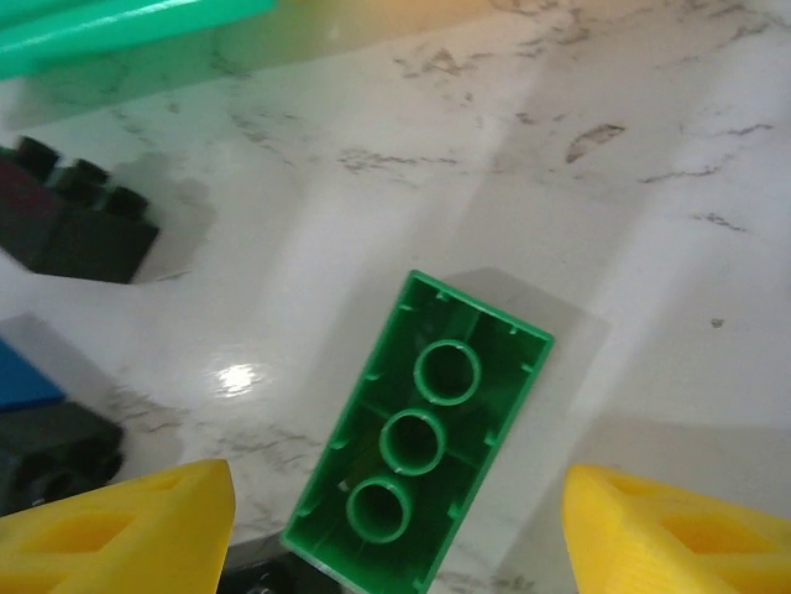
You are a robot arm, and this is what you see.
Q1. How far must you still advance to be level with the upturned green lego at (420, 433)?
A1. 0.019 m

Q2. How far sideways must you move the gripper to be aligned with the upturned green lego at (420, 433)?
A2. 0.005 m right

